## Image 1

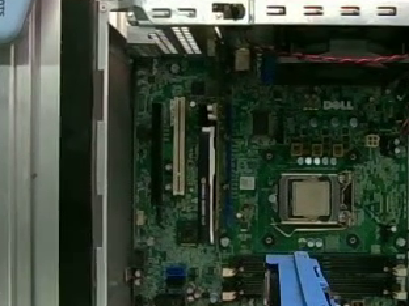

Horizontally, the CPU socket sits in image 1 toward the right.
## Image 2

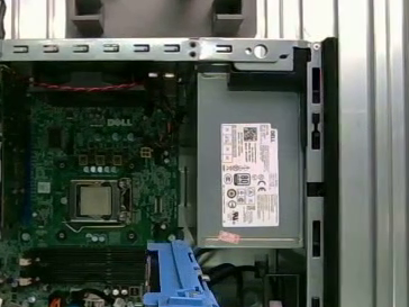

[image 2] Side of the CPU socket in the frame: left.
